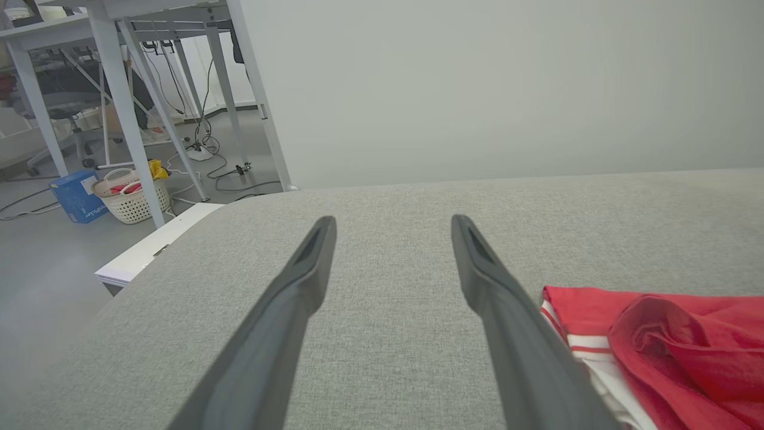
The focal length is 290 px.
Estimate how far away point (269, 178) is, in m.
1.52
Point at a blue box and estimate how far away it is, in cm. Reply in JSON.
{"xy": [77, 193], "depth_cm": 127.0}
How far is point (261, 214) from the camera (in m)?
0.43
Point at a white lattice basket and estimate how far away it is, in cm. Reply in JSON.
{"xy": [128, 200], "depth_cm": 118.7}
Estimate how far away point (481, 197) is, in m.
0.39
